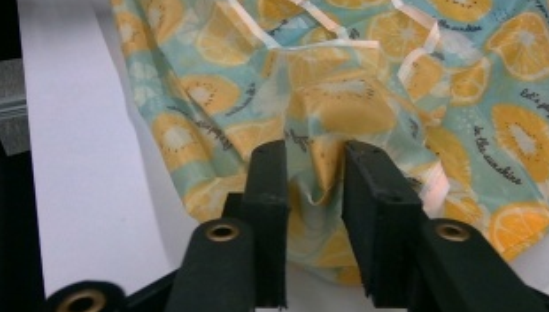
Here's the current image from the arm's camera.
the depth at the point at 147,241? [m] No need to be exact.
0.18 m
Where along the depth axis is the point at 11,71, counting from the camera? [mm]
1249 mm
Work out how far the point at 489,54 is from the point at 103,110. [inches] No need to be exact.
9 in
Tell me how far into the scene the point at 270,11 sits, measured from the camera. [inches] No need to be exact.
10 in
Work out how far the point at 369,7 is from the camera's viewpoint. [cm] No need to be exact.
25 cm
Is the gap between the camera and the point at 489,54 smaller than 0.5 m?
yes
